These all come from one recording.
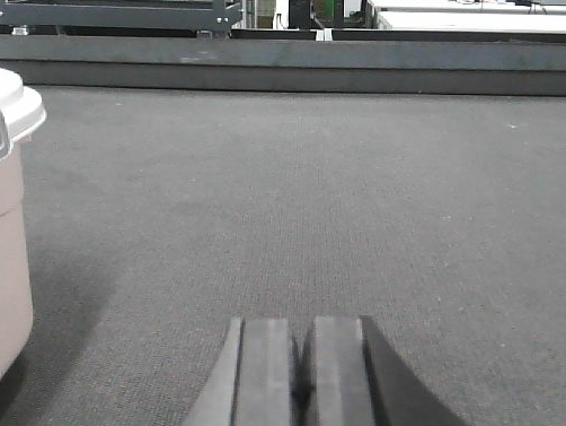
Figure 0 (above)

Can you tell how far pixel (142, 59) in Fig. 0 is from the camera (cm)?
94.2
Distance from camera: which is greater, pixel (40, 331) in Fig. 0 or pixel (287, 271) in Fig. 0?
pixel (287, 271) in Fig. 0
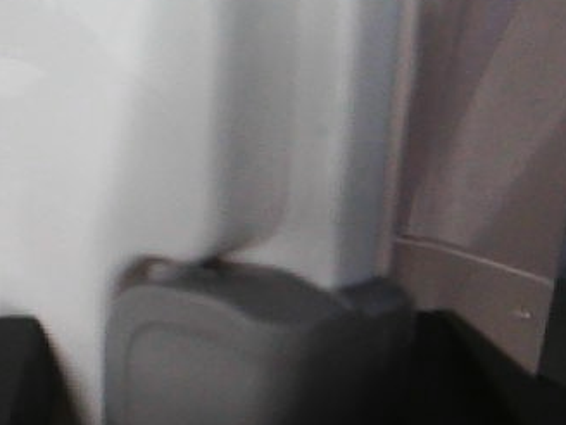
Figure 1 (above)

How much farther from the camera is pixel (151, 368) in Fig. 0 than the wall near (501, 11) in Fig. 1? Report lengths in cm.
22.1
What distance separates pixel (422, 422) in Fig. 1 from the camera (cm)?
9.4
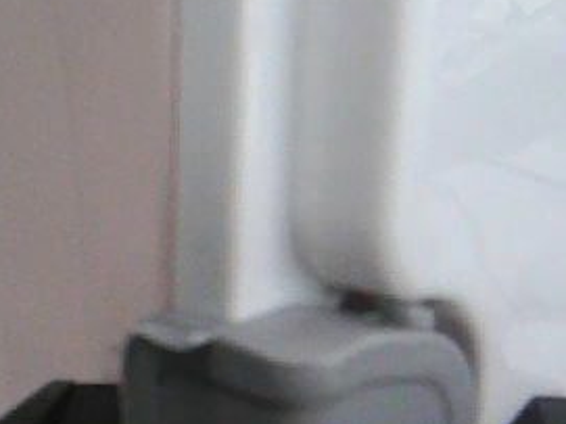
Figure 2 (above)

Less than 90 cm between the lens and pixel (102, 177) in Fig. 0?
yep
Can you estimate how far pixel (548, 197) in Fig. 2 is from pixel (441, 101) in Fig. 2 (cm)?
2.6
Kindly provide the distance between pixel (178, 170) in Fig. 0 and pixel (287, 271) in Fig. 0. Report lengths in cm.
25.8
